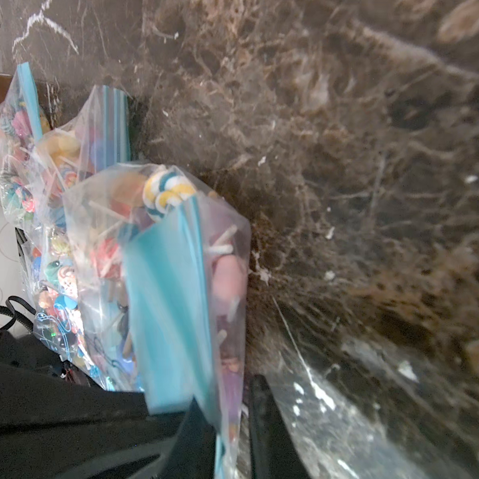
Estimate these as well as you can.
What forward advance puts the fingertips level with the ziploc bag at (19, 123), in mm? 210 millimetres
Tell me the sideways offset of the ziploc bag at (19, 123) relative to the end effector. [mm] left by 206 millimetres
on the wrist cam picture how far up or down is the ziploc bag at (19, 123) from where the fingers aim
[mm] up by 64 millimetres
